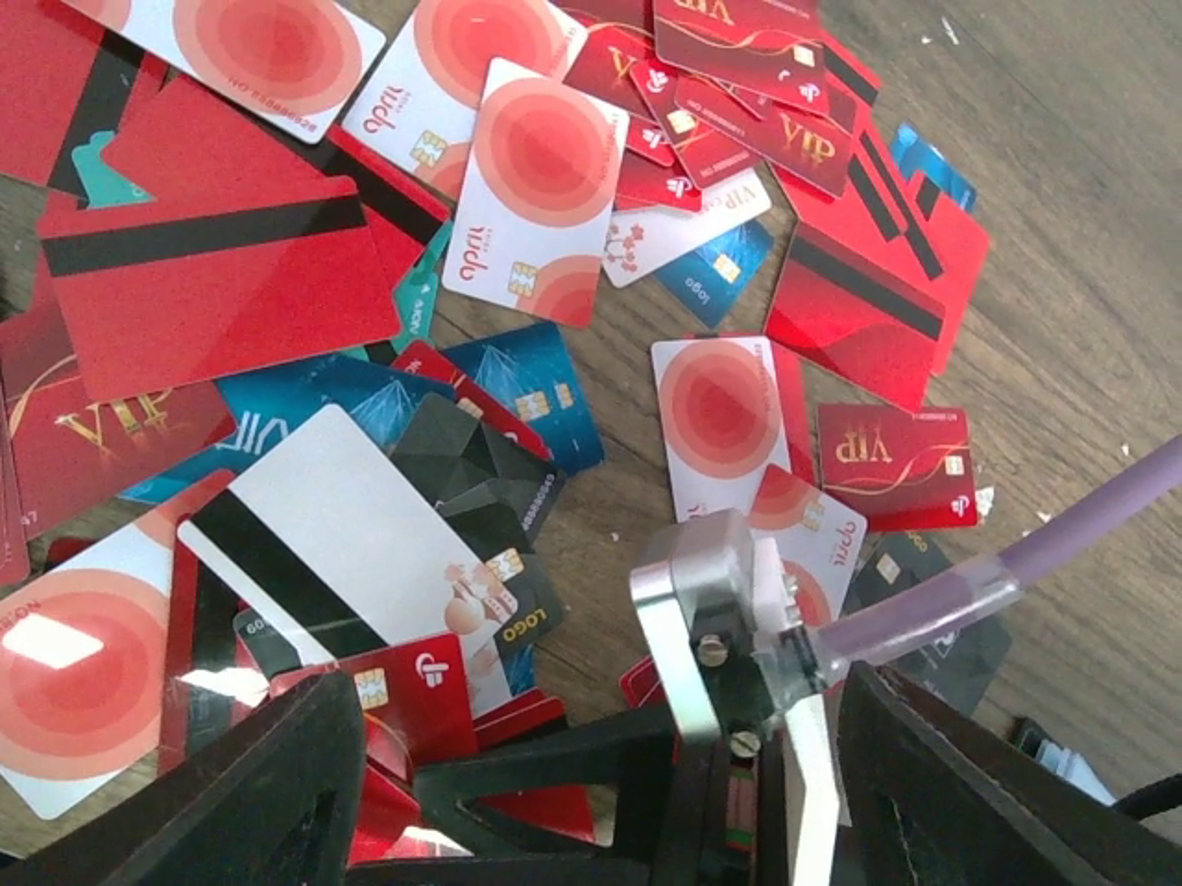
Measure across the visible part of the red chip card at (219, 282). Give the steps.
Actual size ≈ 5.3 cm
Opposite edges: (201, 199), (240, 372)
Apparent size = √((240 - 201)² + (372 - 199)²) = 177 px
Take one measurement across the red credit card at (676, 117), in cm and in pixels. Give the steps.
Actual size ≈ 5.5 cm
Opposite edges: (631, 70), (731, 174)
Apparent size = √((731 - 631)² + (174 - 70)²) = 144 px
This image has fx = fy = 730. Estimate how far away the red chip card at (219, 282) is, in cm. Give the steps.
Distance = focal length × actual size / apparent size = 730 × 5.3 / 177 = 21.9 cm
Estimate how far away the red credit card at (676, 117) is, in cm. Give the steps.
Distance = focal length × actual size / apparent size = 730 × 5.5 / 144 = 27.9 cm
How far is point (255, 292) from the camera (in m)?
0.21
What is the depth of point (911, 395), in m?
0.32
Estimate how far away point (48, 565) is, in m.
0.19
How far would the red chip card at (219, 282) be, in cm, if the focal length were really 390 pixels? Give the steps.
Distance = focal length × actual size / apparent size = 390 × 5.3 / 177 = 11.7 cm
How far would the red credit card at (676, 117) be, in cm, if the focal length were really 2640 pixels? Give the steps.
Distance = focal length × actual size / apparent size = 2640 × 5.5 / 144 = 100.8 cm
